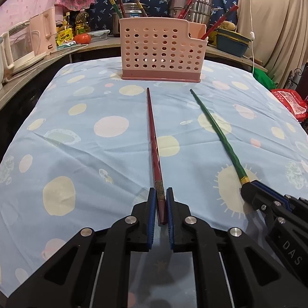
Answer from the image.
depth from camera for the tablecloth at pixel (65, 147)
a: 0.167 m b: 0.105 m
a: 0.167 m
depth from camera for the pink basket at pixel (163, 50)
a: 0.402 m b: 0.245 m
b: 0.245 m
depth from camera for the point at (55, 162)
a: 0.539 m b: 0.152 m c: 0.286 m
b: 0.152 m
